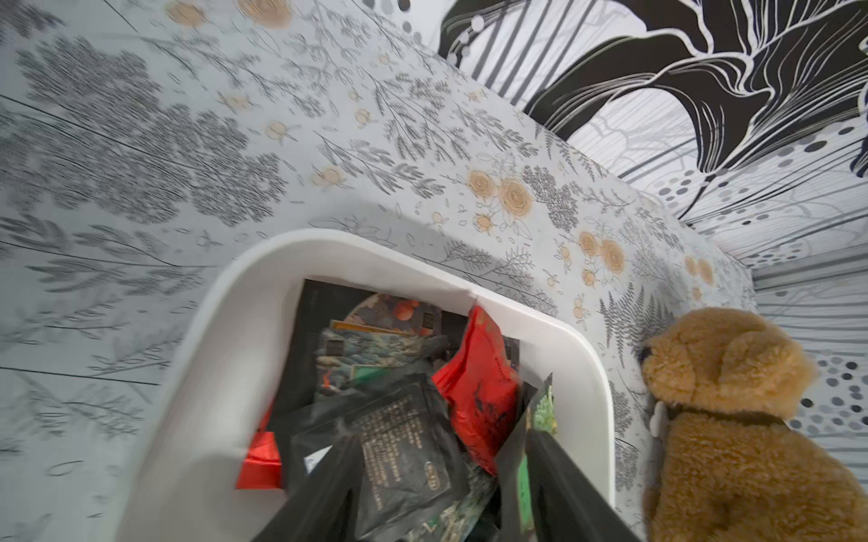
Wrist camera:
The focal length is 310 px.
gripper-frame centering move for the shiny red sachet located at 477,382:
2.1 cm right; 3.4 cm down
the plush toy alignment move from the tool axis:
25.4 cm right; 16.6 cm down
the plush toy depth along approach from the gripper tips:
8.5 cm
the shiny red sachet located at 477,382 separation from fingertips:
7.0 cm
